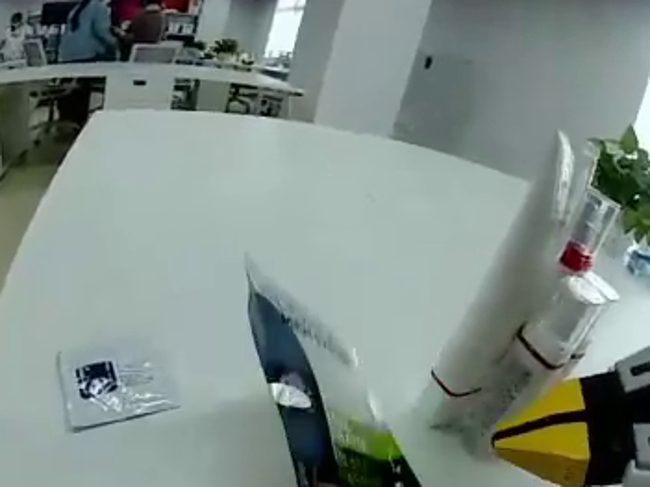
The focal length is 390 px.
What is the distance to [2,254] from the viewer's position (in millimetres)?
1251

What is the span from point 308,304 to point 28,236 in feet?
0.859

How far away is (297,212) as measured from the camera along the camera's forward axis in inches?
18.01

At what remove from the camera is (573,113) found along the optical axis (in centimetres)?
211.2

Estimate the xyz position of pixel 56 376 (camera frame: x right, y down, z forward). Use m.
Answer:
(-0.150, 0.069, 0.172)

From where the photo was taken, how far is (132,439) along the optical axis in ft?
0.514

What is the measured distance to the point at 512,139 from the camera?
2.492 meters

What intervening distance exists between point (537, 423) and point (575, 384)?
2.9 centimetres

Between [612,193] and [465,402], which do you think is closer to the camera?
[465,402]

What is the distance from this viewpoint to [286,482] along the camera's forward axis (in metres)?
0.161

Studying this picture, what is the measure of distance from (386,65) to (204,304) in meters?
2.551

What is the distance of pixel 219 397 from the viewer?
19.8 centimetres

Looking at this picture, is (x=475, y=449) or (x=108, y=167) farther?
(x=108, y=167)

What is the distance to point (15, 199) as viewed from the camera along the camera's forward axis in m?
1.674

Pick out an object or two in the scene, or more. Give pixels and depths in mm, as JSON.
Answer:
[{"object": "white table", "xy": [163, 254], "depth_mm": 307}]

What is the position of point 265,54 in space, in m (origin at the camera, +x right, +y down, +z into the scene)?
(-0.727, -2.572, 4.802)

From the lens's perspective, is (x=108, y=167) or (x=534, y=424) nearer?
(x=534, y=424)

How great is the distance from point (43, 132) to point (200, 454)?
10.957 feet
